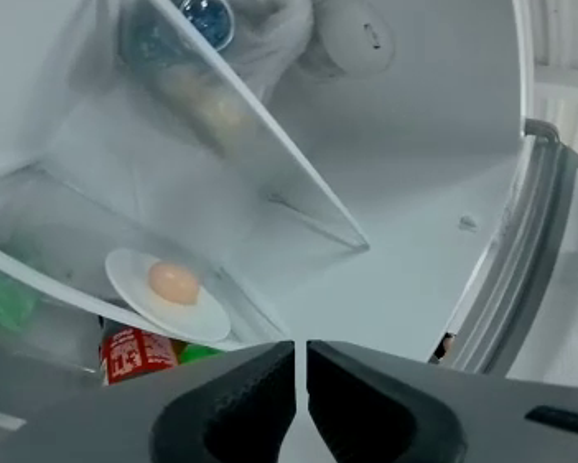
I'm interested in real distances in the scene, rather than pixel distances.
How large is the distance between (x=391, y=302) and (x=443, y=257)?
0.088 metres

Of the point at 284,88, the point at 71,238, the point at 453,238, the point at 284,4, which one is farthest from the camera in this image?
the point at 284,88

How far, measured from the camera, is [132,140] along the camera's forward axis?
356 mm

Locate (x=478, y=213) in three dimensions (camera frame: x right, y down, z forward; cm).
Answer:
(24.6, -2.2, 27.4)

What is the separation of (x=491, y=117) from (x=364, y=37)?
0.655 feet

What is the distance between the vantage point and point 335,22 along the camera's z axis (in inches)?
10.30

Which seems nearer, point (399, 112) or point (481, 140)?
point (481, 140)

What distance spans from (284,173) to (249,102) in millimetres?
364

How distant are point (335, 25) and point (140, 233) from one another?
450 millimetres

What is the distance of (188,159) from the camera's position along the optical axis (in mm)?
421

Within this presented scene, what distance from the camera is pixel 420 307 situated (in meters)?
0.275

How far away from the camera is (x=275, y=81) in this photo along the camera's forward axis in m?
0.330

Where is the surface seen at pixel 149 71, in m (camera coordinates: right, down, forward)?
(-0.189, -0.210, 0.272)

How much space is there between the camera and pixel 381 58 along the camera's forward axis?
0.278 meters

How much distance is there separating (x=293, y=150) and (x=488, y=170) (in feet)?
0.927

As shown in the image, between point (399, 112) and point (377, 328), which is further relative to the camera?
point (399, 112)

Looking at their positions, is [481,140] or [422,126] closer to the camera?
[481,140]

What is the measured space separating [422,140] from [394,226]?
0.522 ft

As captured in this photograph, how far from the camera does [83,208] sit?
339mm

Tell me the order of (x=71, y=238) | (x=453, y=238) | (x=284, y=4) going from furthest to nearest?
(x=71, y=238)
(x=453, y=238)
(x=284, y=4)

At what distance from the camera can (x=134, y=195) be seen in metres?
0.387

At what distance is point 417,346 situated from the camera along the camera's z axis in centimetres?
25.7

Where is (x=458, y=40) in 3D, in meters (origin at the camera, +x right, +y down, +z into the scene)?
(0.184, -0.209, 0.195)
